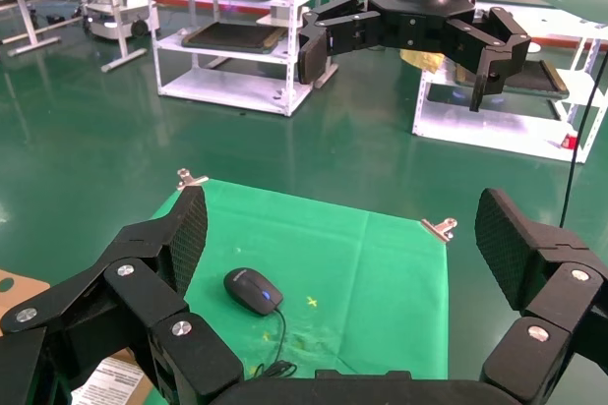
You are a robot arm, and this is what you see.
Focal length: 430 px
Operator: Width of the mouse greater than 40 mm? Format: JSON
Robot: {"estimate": true}
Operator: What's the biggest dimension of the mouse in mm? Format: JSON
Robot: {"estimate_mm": 91}
